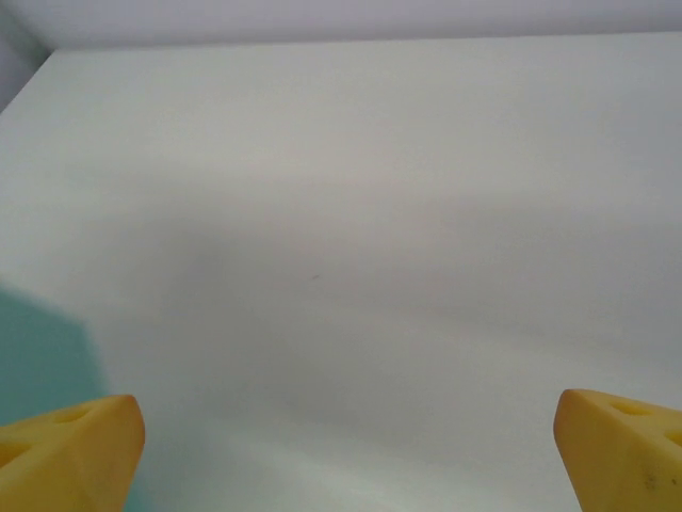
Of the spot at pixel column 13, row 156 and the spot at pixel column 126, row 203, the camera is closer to the spot at pixel column 126, row 203.
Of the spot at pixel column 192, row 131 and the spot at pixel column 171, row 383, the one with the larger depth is the spot at pixel column 192, row 131.
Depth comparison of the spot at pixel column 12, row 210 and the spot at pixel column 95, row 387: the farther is the spot at pixel column 12, row 210.
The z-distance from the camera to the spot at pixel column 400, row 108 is 41.1 centimetres.
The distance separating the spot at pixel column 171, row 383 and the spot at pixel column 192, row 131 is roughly 28.1 centimetres.
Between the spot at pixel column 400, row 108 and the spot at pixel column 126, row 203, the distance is 30.0 centimetres.
